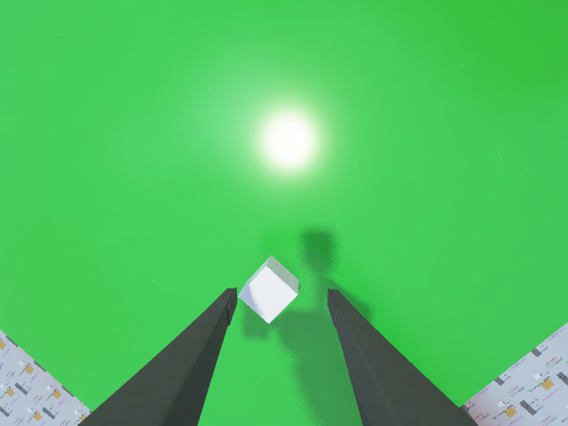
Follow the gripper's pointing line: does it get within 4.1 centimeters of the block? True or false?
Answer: true
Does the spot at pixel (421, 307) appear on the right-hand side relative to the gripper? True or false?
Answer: true
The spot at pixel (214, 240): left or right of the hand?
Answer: left
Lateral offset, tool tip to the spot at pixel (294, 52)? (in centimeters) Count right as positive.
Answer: +1.2
